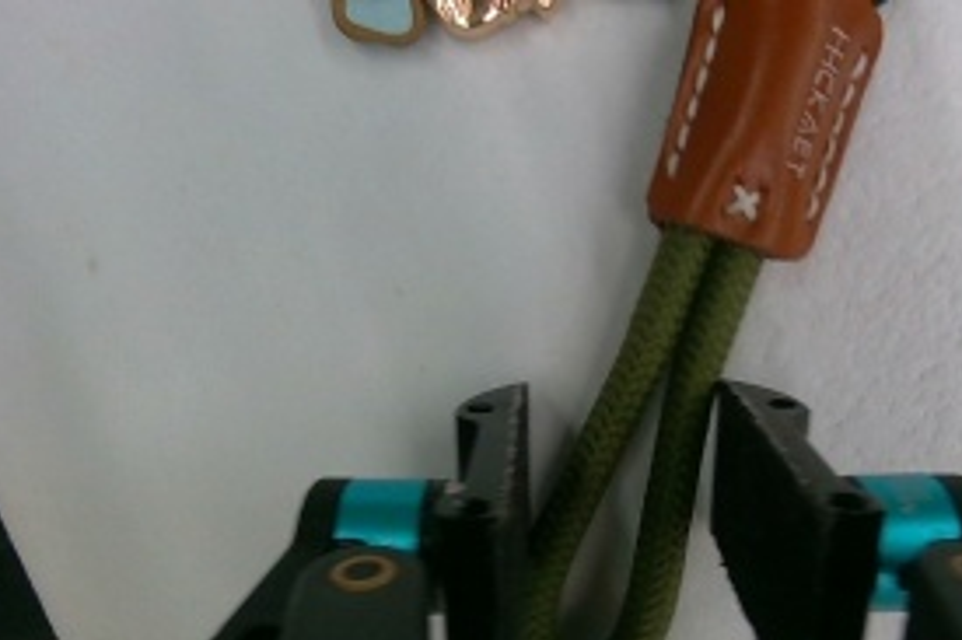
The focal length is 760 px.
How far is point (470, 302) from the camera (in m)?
0.110
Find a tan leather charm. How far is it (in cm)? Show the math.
Position in the image: (778, 61)
Edge pixels: (679, 92), (848, 137)
Apparent span = sqrt((848 - 679)**2 + (137 - 92)**2) = 175 px
Real span ~ 2.3 cm
Distance = focal length * real span / apparent span = 760 * 2.3 / 175 = 10.0 cm
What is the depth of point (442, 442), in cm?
11.2
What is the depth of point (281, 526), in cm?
11.4
